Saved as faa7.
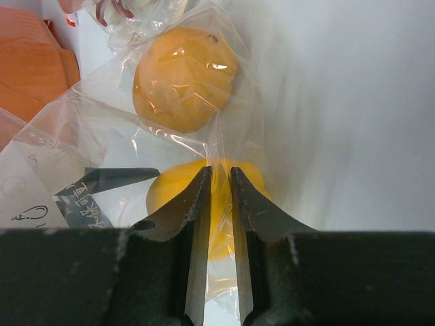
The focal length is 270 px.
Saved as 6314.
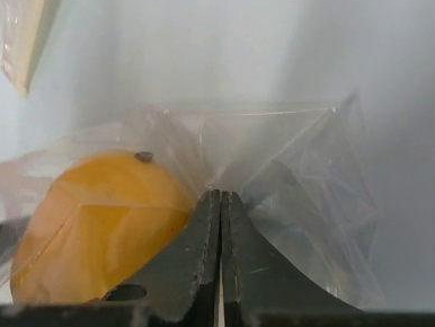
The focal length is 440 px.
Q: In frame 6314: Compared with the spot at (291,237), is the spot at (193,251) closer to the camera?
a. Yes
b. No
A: a
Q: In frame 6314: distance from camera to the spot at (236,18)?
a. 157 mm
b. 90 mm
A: a
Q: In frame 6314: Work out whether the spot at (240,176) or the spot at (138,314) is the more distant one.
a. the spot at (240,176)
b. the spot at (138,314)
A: a
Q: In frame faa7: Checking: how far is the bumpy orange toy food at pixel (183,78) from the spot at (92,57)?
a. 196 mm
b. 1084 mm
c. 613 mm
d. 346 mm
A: d
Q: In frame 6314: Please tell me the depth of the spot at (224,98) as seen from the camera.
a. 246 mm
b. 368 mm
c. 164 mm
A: c
